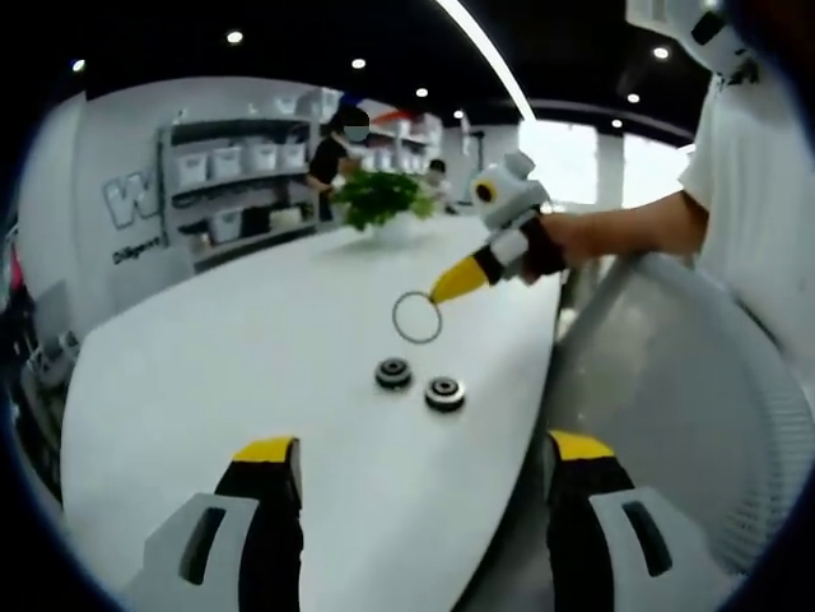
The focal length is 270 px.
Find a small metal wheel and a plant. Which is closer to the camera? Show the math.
Small metal wheel: at (446, 392), depth ~ 27.1 cm
Plant: at (375, 196), depth ~ 83.7 cm
Comparison: 27.1 < 83.7
Closer: small metal wheel
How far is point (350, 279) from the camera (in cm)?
64.5
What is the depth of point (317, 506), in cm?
16.9
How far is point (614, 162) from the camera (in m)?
3.370
